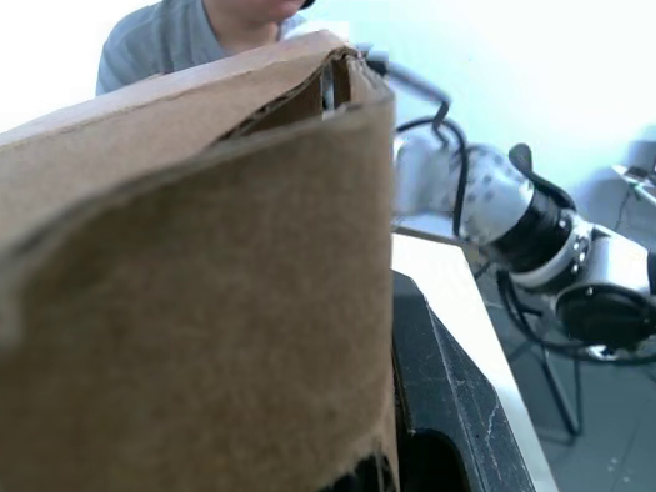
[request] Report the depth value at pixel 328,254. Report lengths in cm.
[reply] Somewhere near 5.7 centimeters.
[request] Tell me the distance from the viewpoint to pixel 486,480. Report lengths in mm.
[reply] Maybe 58 millimeters.
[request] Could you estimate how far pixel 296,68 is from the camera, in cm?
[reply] Roughly 6.9 centimeters from the viewpoint.
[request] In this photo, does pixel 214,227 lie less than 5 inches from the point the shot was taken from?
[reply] yes
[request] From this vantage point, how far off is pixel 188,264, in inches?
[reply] Pixel 188,264 sits about 2.0 inches away.
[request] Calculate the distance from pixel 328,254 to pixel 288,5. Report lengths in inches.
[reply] About 34.2 inches apart.
